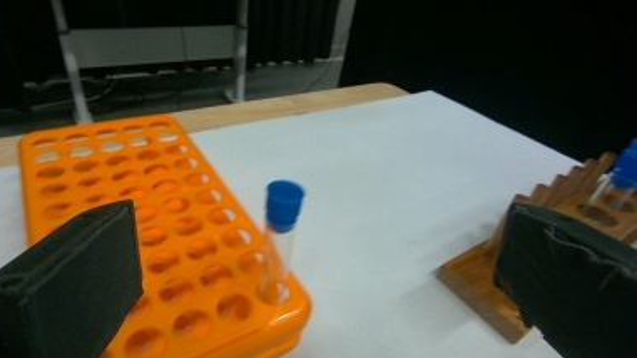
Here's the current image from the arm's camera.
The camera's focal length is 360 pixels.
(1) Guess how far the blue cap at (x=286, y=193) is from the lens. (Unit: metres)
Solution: About 0.154 m
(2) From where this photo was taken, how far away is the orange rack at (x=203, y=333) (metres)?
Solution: About 0.174 m
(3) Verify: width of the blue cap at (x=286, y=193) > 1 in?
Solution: No
